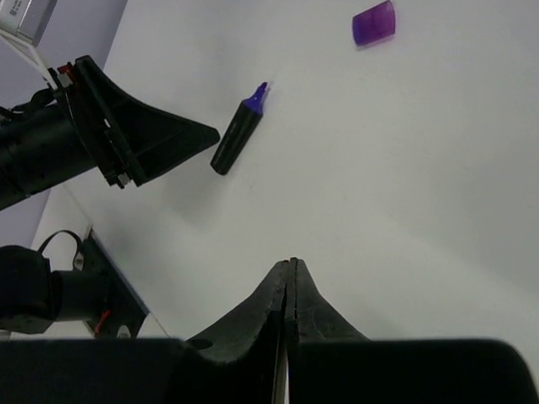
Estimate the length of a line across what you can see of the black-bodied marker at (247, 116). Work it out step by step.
Real span ≈ 9.8 cm
Opposite edges: (216, 171), (267, 82)
Apparent span = sqrt((267 - 216)^2 + (171 - 82)^2) = 103 px
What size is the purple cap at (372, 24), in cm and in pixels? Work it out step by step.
Real span ≈ 3.2 cm
Opposite edges: (353, 32), (394, 16)
Apparent span = sqrt((394 - 353)^2 + (32 - 16)^2) = 44 px
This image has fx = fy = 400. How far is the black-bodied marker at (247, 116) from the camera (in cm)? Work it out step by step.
Distance from the camera = focal length * real span / apparent span = 400 * 9.8 / 103 = 38.1 cm
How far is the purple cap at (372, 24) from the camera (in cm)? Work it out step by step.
Distance from the camera = focal length * real span / apparent span = 400 * 3.2 / 44 = 29.1 cm
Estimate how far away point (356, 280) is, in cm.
28.9
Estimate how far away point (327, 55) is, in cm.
33.4
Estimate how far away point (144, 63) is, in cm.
54.2
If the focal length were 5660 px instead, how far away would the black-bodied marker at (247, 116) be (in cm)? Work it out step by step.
Distance from the camera = focal length * real span / apparent span = 5660 * 9.8 / 103 = 538.5 cm
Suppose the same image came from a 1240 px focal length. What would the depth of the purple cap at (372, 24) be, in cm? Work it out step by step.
Distance from the camera = focal length * real span / apparent span = 1240 * 3.2 / 44 = 90.2 cm
